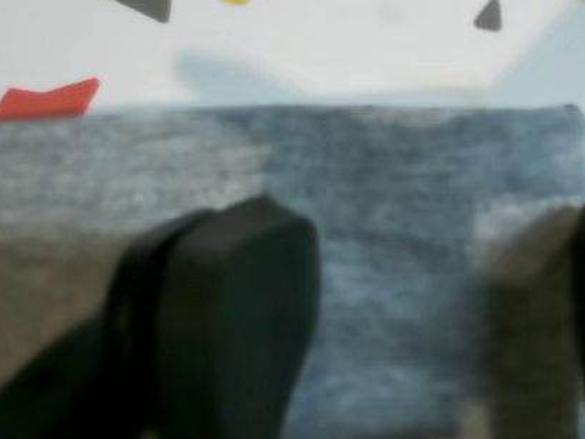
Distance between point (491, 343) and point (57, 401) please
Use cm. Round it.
They're about 6 centimetres apart.

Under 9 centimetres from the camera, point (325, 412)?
Nope

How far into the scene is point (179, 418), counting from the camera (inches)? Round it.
It's 3 inches away.

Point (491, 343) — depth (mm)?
112 millimetres or so.

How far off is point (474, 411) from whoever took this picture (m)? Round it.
About 0.11 metres from the camera.

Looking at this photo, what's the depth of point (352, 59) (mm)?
That's 113 millimetres.

